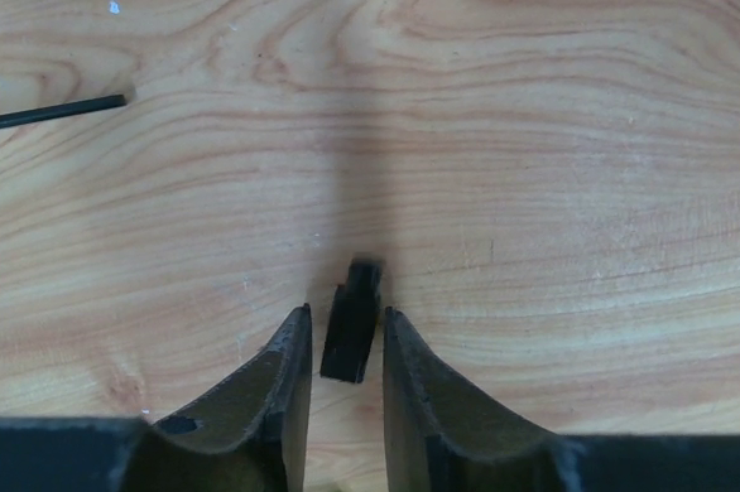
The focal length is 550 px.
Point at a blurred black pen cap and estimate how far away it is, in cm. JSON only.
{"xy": [350, 328], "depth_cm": 14.9}
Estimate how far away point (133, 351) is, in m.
0.169
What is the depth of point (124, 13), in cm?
13.8
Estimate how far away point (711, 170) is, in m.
0.131
